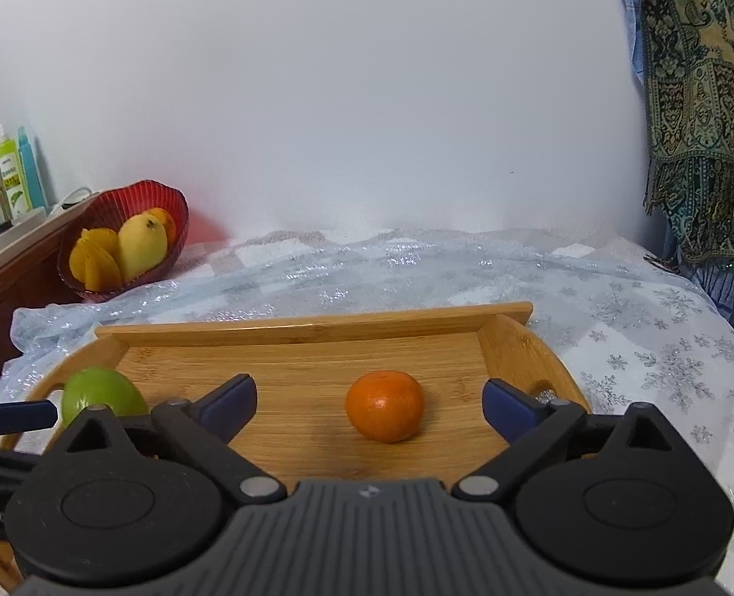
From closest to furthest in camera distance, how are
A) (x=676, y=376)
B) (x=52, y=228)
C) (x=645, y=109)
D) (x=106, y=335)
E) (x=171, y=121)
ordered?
(x=676, y=376) → (x=106, y=335) → (x=645, y=109) → (x=52, y=228) → (x=171, y=121)

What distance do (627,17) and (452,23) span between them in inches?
11.15

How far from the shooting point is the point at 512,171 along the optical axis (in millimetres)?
507

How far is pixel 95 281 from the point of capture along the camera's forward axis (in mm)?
389

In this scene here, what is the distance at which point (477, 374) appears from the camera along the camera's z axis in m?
0.233

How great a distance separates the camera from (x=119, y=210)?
52.2 centimetres

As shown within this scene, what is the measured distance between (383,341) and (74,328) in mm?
354

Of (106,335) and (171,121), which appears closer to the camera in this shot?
(106,335)

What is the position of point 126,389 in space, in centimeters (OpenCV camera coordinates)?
(-14.3, 5.5, 18.6)

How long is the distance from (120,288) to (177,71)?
1.154 feet

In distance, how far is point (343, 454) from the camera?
0.193 m

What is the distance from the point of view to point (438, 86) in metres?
0.454

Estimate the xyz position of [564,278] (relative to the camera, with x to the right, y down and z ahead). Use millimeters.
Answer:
(206, -20, 353)

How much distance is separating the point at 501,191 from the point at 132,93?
63.7 cm

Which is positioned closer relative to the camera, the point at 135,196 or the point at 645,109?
the point at 645,109

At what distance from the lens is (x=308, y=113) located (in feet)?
1.616

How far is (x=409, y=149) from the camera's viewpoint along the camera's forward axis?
0.508 meters

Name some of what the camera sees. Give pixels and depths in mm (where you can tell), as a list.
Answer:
- apple (101, 395): 171 mm
- glittery pale cloth (651, 369): 219 mm
- tray (314, 322): 276 mm
- patterned shawl (712, 118)
